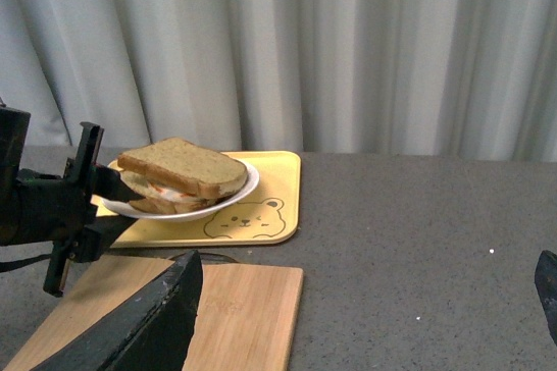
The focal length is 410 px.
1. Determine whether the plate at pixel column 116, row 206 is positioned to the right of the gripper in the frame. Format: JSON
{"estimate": false}
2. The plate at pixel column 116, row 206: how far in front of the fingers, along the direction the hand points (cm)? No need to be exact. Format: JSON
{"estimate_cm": 31}
